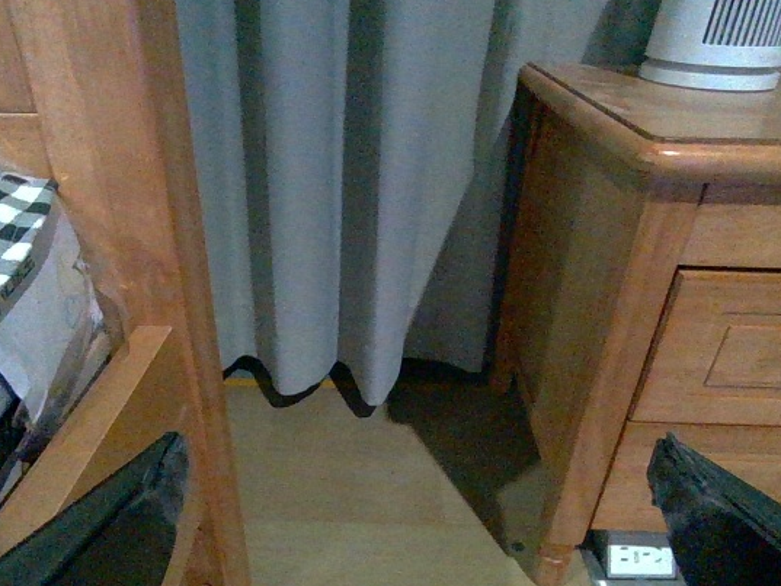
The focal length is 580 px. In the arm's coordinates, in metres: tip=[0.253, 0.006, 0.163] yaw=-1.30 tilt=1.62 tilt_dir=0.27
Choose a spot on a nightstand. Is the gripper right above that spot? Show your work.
Nightstand: at (655, 167)
Spot straight below the gripper: below the picture
Gap right in the picture ≈ 0.186 m
Gap up in the picture ≈ 0.311 m
Picture right, in the arm's axes = (cos(yaw), sin(yaw)) = (cos(-1.30), sin(-1.30)) = (0.267, -0.964)
Picture up, in the arm's axes = (-sin(yaw), cos(yaw)) = (0.964, 0.267)
Move = gap right · picture right + gap up · picture up = 0.186 · (0.267, -0.964) + 0.311 · (0.964, 0.267) = (0.349, -0.096) m
New position = tip + move = (0.253, 0.006) + (0.349, -0.096) = (0.602, -0.090) m
Length of the move = √(0.349² + (-0.096)²) = 0.362 m
Lined up (within 0.02 m)? 0.362 ≥ 0.02, so no
